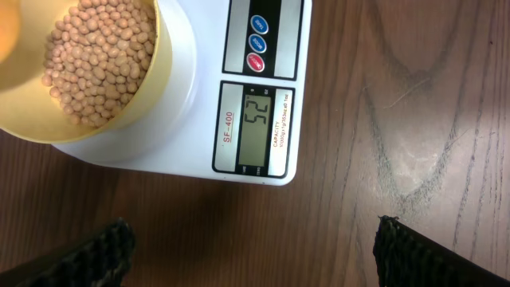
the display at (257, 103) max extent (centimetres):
5
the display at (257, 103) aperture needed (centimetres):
2
